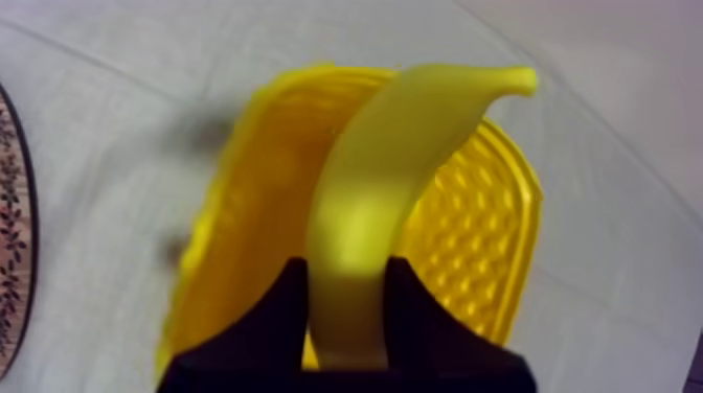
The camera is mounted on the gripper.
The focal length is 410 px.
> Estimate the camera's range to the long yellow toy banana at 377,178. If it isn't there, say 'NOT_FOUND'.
4.8 inches
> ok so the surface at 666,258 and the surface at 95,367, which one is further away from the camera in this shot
the surface at 666,258
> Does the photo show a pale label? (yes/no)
no
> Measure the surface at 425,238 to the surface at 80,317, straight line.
10.3 inches
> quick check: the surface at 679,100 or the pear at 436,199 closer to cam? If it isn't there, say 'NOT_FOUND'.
NOT_FOUND
